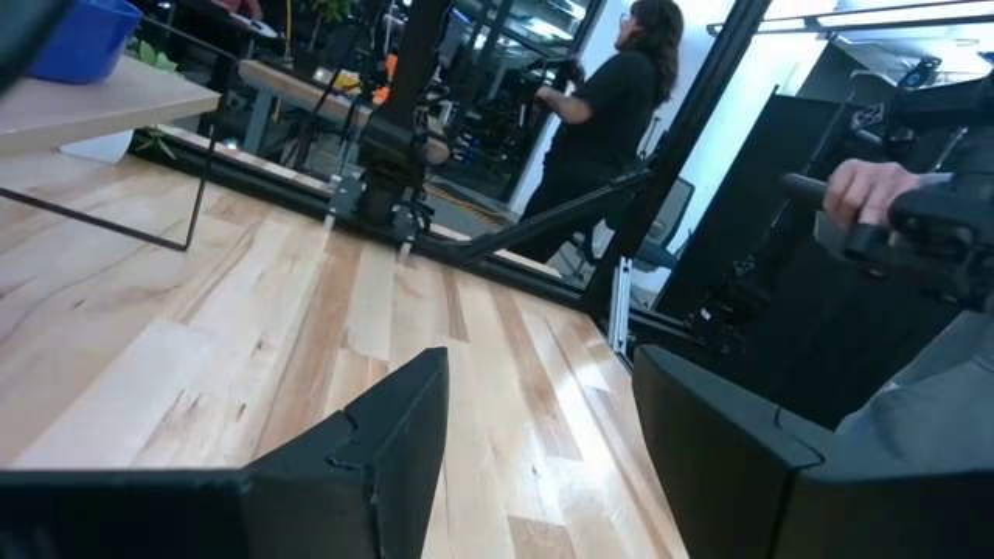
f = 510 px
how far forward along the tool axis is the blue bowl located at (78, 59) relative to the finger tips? 8.3 inches.
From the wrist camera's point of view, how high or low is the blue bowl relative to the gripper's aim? Up 3.1 inches.
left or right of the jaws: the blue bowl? Left.
